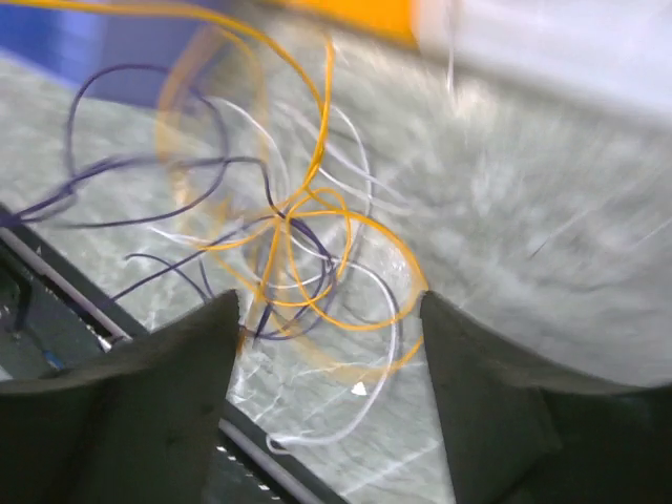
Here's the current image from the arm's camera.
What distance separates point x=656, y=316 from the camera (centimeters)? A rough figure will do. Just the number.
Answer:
17
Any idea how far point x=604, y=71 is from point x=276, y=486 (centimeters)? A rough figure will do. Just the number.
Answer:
30
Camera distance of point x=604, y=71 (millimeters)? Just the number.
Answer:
140
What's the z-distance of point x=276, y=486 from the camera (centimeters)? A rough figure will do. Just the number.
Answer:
28
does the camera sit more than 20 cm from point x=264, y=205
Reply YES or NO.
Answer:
YES.
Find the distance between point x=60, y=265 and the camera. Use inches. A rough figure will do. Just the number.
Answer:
15
